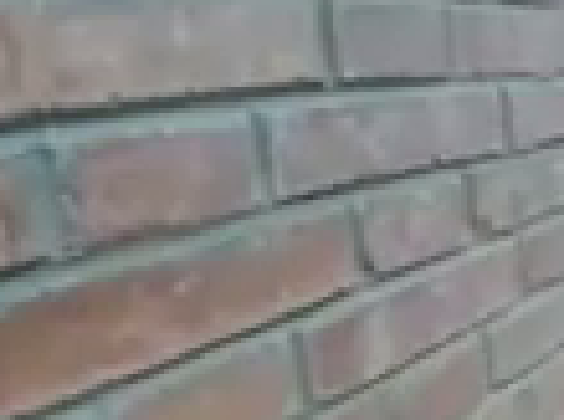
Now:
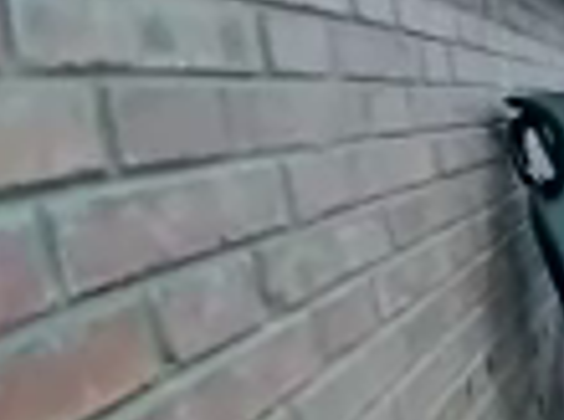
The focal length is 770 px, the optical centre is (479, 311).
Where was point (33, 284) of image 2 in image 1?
[241, 183]
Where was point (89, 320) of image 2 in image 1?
[293, 223]
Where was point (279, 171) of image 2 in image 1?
[499, 97]
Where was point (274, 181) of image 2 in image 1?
[492, 107]
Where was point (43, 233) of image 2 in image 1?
[257, 135]
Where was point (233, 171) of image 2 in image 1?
[451, 93]
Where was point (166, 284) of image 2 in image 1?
[373, 196]
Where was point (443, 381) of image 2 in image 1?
out of view
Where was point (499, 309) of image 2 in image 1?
out of view
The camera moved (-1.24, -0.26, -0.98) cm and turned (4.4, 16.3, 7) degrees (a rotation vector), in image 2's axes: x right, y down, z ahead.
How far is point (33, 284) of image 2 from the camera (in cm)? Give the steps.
Match in image 1: (241, 183)
Lens distortion: too large to triangulate
Depth ≈ 33.9 cm
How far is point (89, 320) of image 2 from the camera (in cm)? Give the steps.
Match in image 1: (293, 223)
Lens distortion: too large to triangulate
Depth ≈ 37.3 cm
